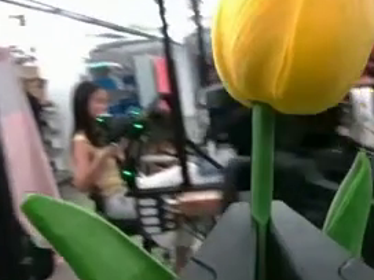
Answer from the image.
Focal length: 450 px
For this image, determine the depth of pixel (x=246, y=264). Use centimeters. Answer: 7.3 cm
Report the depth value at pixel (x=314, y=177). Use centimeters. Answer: 35.1 cm
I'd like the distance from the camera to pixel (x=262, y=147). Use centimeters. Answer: 9.8 cm
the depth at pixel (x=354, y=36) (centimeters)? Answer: 8.8 cm
